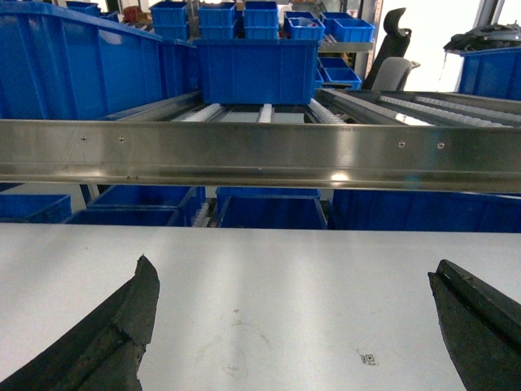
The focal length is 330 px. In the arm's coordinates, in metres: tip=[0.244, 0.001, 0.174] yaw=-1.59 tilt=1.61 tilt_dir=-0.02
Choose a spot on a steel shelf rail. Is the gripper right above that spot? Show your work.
Steel shelf rail: at (260, 155)
Going straight down, the gripper lands: below the picture
Error right in the picture ≈ -0.019 m
Error up in the picture ≈ 0.394 m
Picture right, in the arm's axes = (cos(yaw), sin(yaw)) = (cos(-1.59), sin(-1.59)) = (-0.019, -1.000)
Picture up, in the arm's axes = (-sin(yaw), cos(yaw)) = (1.000, -0.019)
Move = error right · picture right + error up · picture up = -0.019 · (-0.019, -1.000) + 0.394 · (1.000, -0.019) = (0.394, 0.012) m
Goal = tip + move = (0.244, 0.001) + (0.394, 0.012) = (0.638, 0.013) m
Distance to move = √(0.394² + 0.012²) = 0.394 m
Lined up (within 0.02 m)? 0.394 ≥ 0.02, so no
